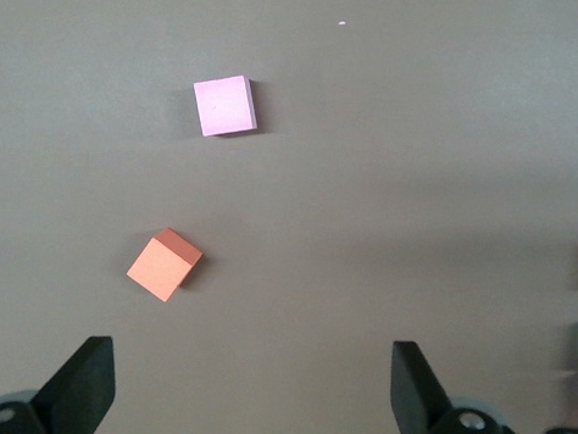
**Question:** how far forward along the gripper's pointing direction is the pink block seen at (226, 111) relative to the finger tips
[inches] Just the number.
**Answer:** 16

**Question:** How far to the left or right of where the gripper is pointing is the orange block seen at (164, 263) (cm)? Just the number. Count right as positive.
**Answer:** -14

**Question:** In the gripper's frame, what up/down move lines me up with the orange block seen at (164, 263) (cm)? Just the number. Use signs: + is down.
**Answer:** 7

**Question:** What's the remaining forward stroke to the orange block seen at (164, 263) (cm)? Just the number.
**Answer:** 41

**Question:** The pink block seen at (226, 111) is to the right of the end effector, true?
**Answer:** No

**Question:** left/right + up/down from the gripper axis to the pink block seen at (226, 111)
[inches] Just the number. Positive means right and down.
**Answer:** -2, -5

